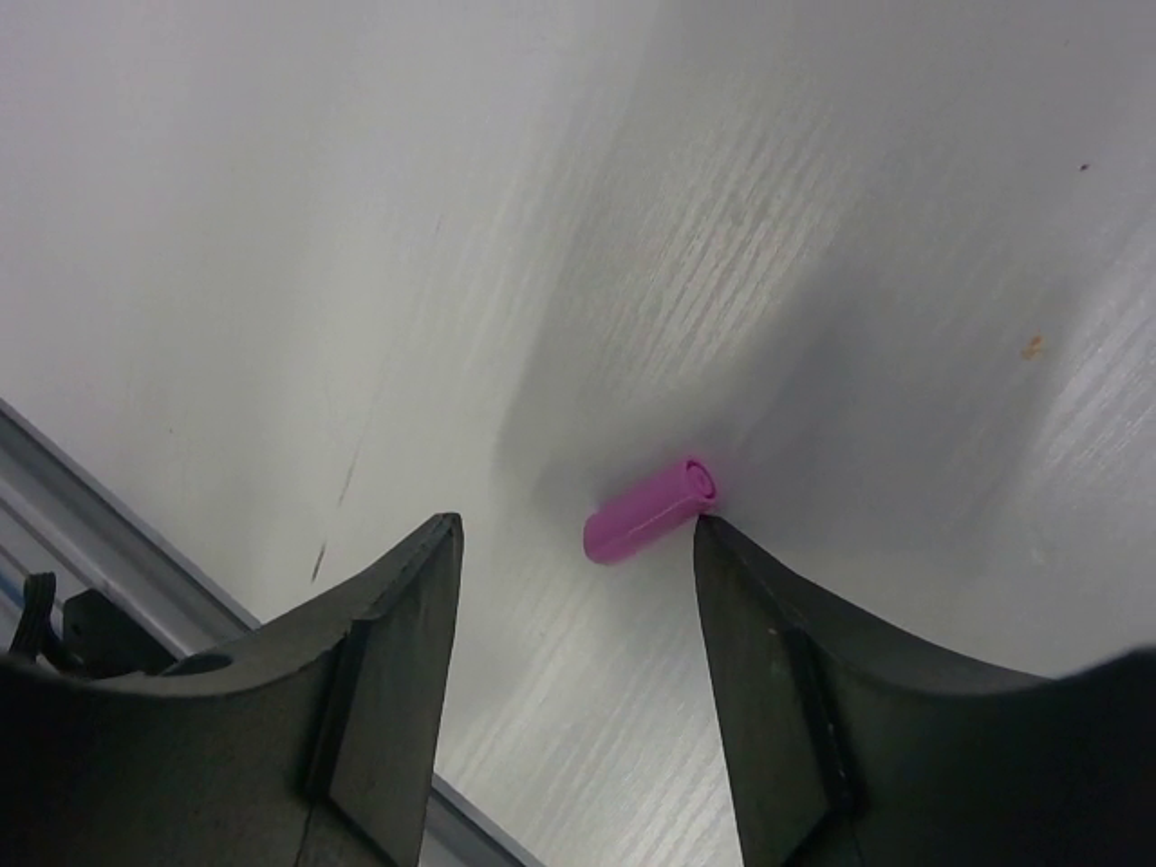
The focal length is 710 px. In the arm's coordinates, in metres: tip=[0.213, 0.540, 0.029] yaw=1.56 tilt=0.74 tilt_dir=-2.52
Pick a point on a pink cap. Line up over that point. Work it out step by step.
Pink cap: at (676, 495)
Going straight down, the gripper lands at: (598, 517)
Gap right in the picture: about 0.018 m
Gap up in the picture: about 0.008 m
Picture right, in the arm's axes = (cos(yaw), sin(yaw)) = (cos(1.56), sin(1.56)) = (0.011, 1.000)
Picture up, in the arm's axes = (-sin(yaw), cos(yaw)) = (-1.000, 0.011)
Move = gap right * picture right + gap up * picture up = 0.018 * (0.011, 1.000) + 0.008 * (-1.000, 0.011) = (-0.008, 0.018) m
Goal = tip + move = (0.213, 0.540) + (-0.008, 0.018) = (0.205, 0.558) m
Distance to move = sqrt((-0.008)^2 + 0.018^2) = 0.01970 m
Lined up already (within 0.02 m)? 0.01970 < 0.02, so yes
